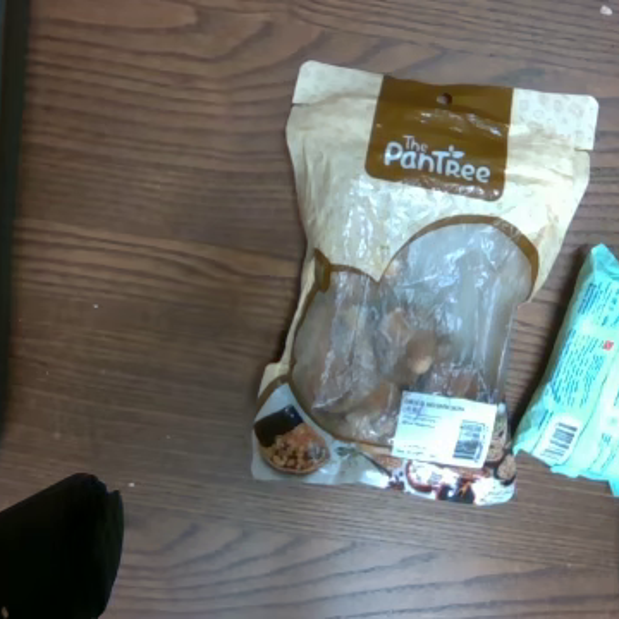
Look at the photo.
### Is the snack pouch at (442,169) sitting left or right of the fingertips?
Compared with the jaws, the snack pouch at (442,169) is off to the right.

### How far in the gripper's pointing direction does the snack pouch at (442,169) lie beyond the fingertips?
For the fingertips to be even with the snack pouch at (442,169), the arm must advance 0.210m.

